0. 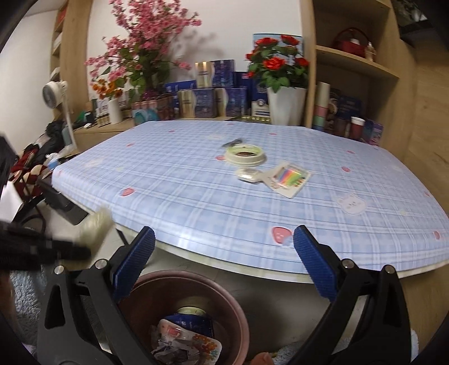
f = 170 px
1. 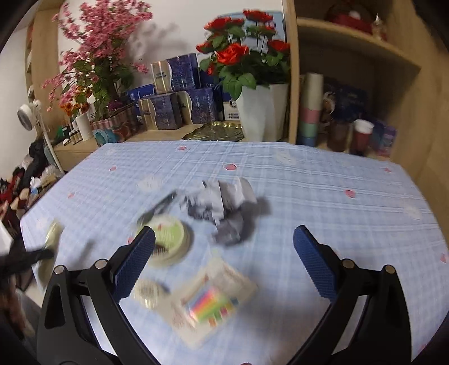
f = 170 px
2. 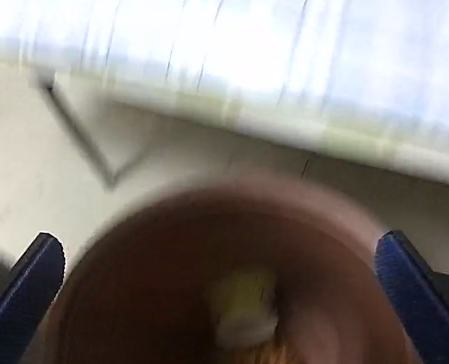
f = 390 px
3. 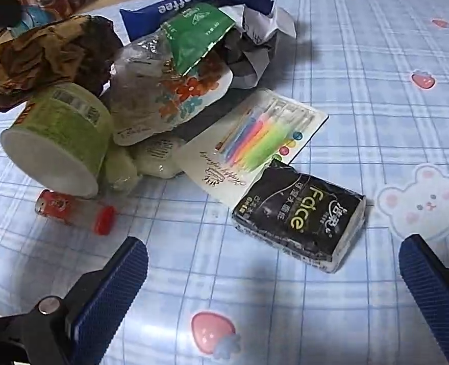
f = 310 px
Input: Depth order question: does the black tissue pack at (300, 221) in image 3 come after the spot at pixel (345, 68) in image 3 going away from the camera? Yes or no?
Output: No.
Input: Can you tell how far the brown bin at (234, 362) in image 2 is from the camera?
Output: I'd estimate 42.1 cm.
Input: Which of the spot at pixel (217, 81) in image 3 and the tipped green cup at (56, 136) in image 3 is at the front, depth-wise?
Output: The tipped green cup at (56, 136) in image 3, it seems.
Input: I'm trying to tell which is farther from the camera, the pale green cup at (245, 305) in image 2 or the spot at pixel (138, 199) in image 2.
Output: The spot at pixel (138, 199) in image 2 is the more distant one.
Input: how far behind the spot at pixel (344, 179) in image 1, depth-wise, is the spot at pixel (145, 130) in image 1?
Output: Close to 48.3 cm.
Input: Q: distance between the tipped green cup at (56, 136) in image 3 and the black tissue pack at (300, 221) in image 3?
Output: About 15.6 cm, straight-line.
